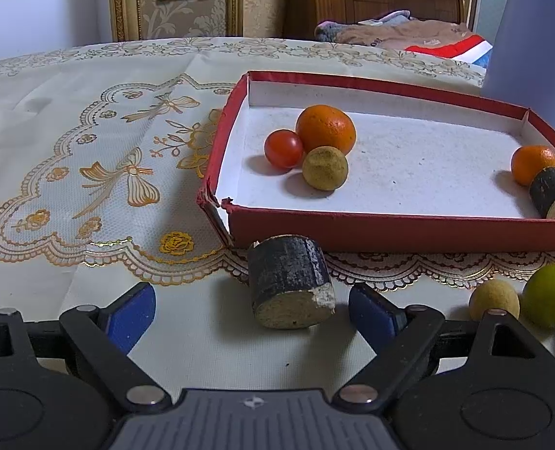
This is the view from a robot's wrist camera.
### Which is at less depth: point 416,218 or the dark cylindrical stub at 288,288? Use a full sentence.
For point 416,218 versus the dark cylindrical stub at 288,288, closer to the camera is the dark cylindrical stub at 288,288.

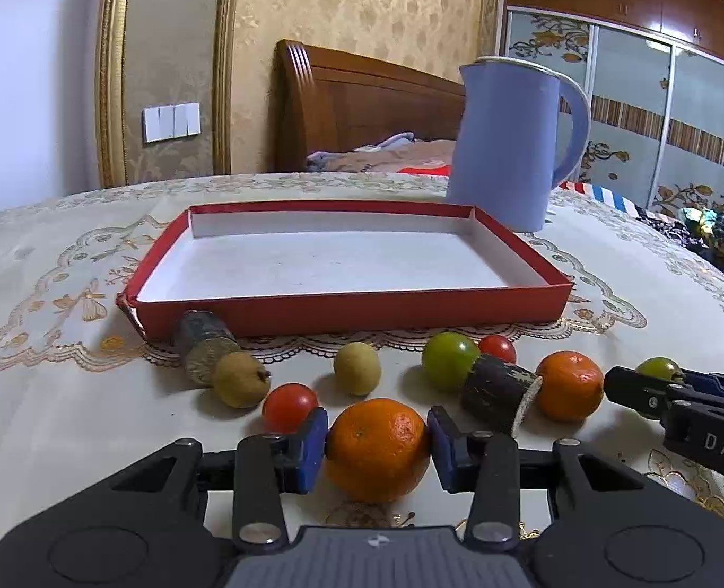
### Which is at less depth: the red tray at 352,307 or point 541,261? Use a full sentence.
For the red tray at 352,307 versus point 541,261, closer to the camera is the red tray at 352,307.

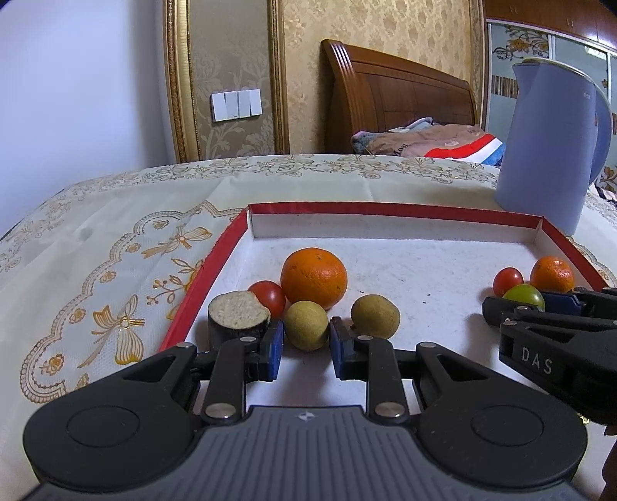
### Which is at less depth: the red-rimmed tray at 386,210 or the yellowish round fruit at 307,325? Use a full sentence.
For the red-rimmed tray at 386,210 versus the yellowish round fruit at 307,325, closer to the camera is the yellowish round fruit.

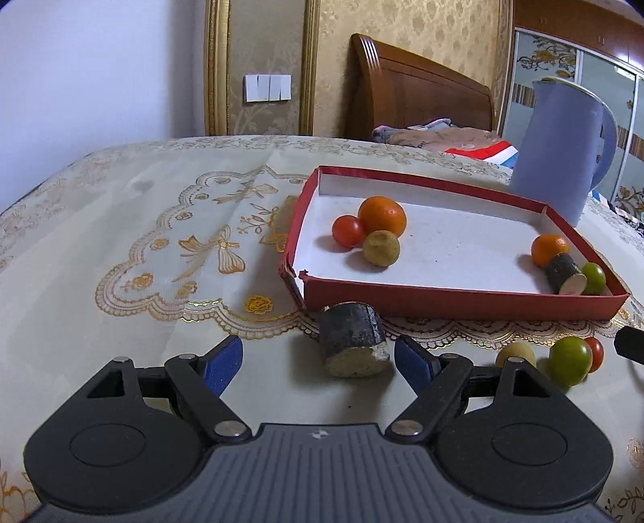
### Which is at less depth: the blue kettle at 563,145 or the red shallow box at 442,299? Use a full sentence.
For the blue kettle at 563,145 versus the red shallow box at 442,299, closer to the camera is the red shallow box.

